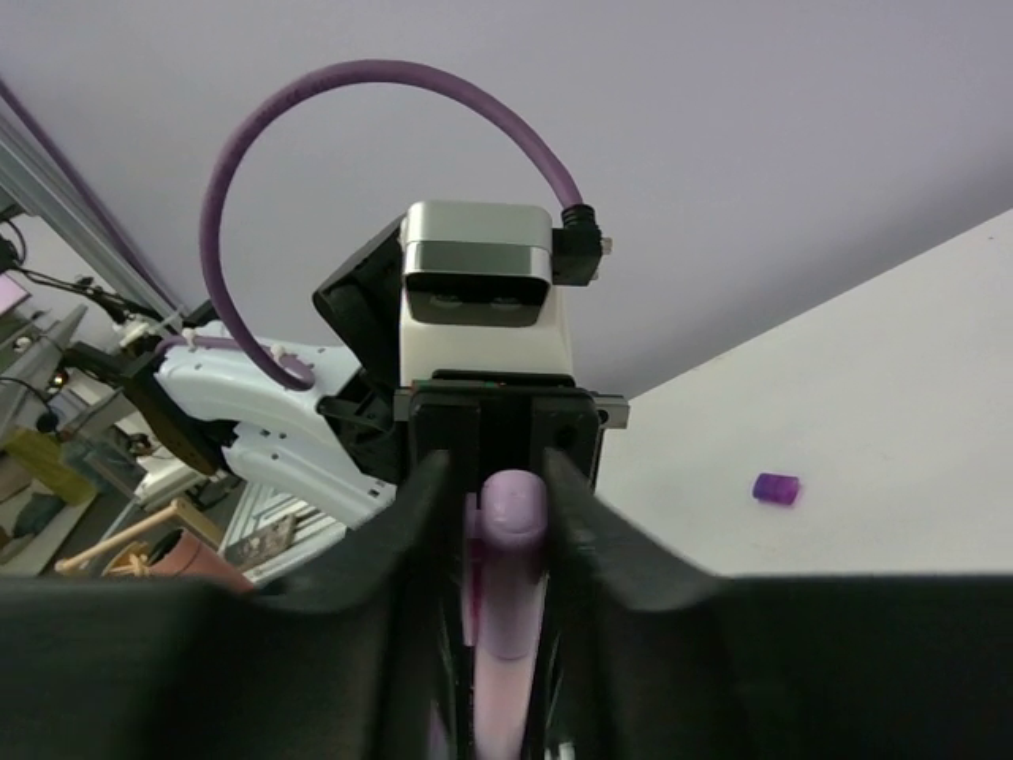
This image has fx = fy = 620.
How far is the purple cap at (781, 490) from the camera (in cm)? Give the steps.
Physical size ≈ 3.5 cm
Edges: (754, 487), (798, 492)
Size in pixels = sqrt((798 - 754)^2 + (492 - 487)^2) = 44 px
Depth = focal length * physical size / size in pixels = 620 * 3.5 / 44 = 49.3 cm
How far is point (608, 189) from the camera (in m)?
0.659
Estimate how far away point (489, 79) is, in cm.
59.5
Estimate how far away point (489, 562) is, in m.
0.121
